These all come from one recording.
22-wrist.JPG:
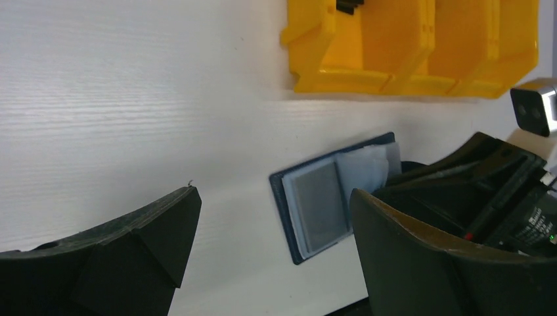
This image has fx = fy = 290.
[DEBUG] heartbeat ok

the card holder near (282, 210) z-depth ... 29.2 centimetres
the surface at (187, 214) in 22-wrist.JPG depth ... 13.2 centimetres
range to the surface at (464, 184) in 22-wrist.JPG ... 23.1 centimetres
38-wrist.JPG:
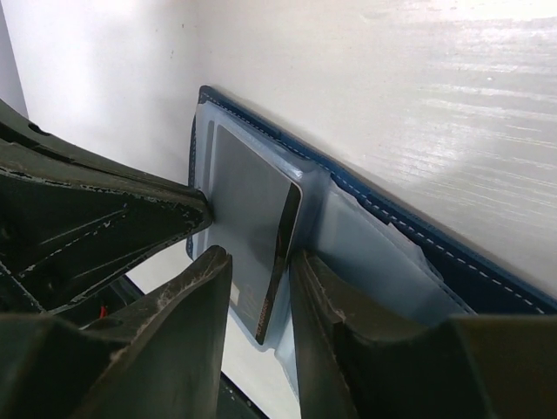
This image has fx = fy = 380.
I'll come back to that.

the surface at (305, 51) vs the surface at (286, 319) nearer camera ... The surface at (305, 51)
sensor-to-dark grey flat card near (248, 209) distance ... 15.4 centimetres
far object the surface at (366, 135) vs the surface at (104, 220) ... The surface at (104, 220)
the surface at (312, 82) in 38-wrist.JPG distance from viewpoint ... 12.8 centimetres
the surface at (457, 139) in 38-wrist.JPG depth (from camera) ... 9.8 centimetres
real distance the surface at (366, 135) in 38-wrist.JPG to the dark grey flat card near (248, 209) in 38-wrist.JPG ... 5.9 centimetres
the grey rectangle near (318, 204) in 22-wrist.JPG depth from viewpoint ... 30.7 centimetres
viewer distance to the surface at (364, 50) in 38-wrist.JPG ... 11.1 centimetres
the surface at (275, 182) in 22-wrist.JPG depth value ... 28.6 centimetres
